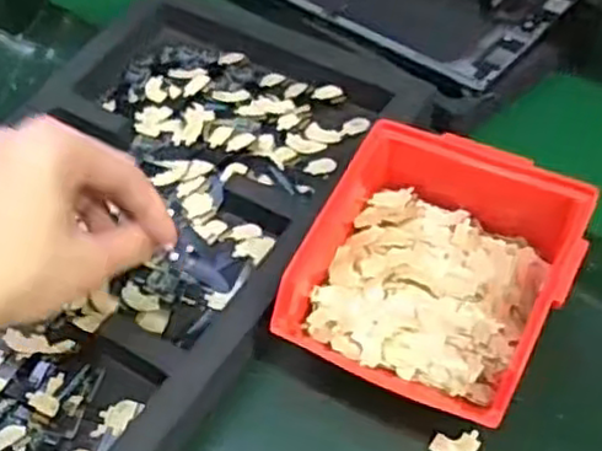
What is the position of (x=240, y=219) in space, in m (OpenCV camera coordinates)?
(-0.037, -0.003, 0.483)

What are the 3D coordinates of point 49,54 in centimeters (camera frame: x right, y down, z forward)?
(-18.7, -12.5, 60.1)

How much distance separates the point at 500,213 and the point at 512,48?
0.15m

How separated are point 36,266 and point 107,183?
0.06m

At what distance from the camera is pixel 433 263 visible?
442mm

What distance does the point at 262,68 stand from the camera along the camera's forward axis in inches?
21.96

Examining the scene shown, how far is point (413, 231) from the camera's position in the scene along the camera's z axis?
45.5 centimetres

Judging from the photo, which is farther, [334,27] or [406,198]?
[334,27]

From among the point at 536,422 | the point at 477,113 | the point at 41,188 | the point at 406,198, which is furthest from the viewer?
the point at 477,113

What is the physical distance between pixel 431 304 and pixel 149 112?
0.23 meters

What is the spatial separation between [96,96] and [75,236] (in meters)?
0.20

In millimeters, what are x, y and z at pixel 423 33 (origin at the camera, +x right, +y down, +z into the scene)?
(82, -129, 582)

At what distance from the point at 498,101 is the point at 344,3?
0.451 ft

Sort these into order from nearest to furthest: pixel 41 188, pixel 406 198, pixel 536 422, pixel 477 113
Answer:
pixel 41 188
pixel 536 422
pixel 406 198
pixel 477 113

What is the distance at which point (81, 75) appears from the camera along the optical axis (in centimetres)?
54.5

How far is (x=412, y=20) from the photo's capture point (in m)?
0.59

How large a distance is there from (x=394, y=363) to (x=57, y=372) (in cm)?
17.8

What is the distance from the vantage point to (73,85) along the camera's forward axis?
1.765ft

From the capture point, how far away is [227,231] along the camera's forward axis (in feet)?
1.57

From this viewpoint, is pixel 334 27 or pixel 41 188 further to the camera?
pixel 334 27

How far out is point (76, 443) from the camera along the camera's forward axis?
1.278 feet

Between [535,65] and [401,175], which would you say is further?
[535,65]

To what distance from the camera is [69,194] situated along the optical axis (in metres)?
0.36
